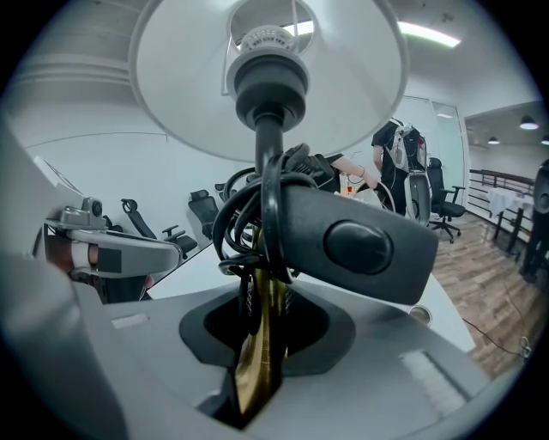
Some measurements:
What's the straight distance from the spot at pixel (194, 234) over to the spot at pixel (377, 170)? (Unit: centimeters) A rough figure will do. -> Roughly 319 centimeters.
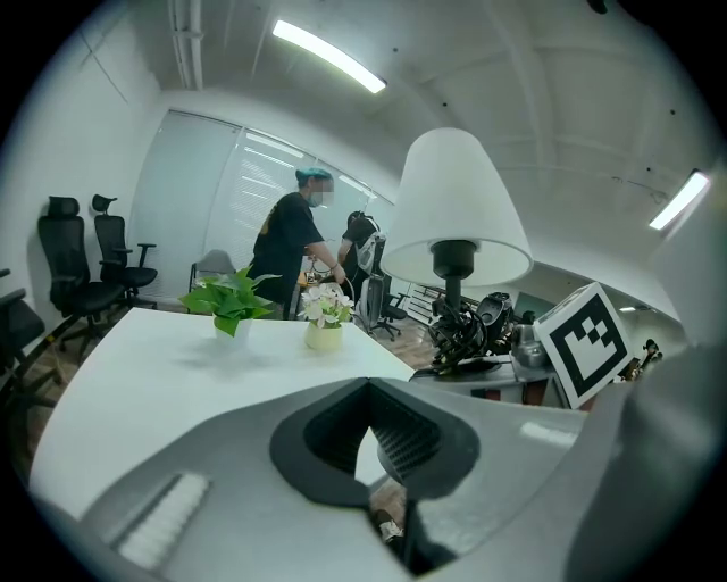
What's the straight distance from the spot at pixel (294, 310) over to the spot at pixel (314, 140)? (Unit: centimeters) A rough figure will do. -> Roughly 233 centimeters.
